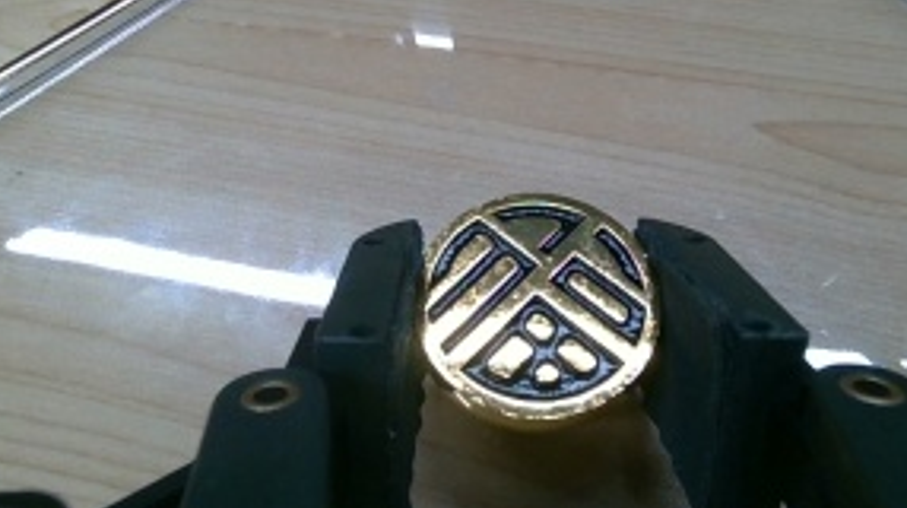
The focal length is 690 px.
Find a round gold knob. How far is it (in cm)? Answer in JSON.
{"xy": [540, 290], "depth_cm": 8.7}
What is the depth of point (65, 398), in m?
0.117
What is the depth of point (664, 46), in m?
0.153
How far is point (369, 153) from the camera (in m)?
0.141
